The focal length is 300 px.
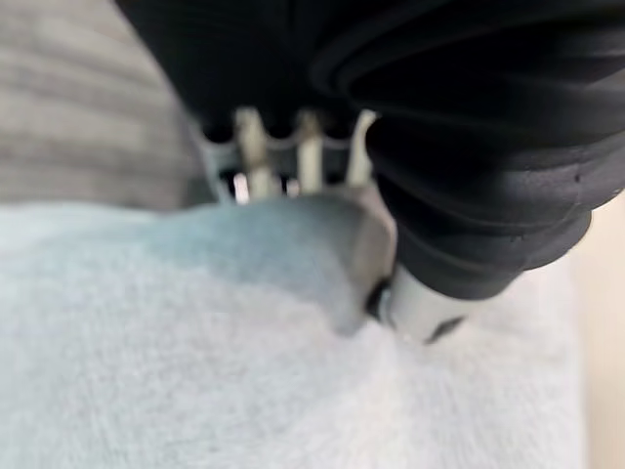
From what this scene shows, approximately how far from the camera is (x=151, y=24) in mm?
82

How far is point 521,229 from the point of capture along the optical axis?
79mm

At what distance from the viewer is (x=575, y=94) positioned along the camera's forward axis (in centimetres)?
5.2

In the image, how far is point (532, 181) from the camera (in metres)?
0.066

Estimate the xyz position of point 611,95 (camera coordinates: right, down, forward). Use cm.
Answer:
(5.5, -2.9, 5.7)

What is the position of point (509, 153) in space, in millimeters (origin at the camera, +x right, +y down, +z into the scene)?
(39, -20, 64)

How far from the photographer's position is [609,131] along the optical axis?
6.6 centimetres

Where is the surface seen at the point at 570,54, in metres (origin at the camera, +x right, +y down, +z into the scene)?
(0.040, -0.031, 0.048)

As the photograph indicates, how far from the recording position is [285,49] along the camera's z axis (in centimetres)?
8.5

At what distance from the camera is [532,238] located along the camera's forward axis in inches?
3.18

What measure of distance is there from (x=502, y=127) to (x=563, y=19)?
17 millimetres

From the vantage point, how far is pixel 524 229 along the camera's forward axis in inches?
3.11

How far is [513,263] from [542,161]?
0.029 meters

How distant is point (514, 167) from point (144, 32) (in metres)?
0.101

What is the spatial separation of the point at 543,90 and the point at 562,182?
0.025 m

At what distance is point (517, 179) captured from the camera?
0.066 m
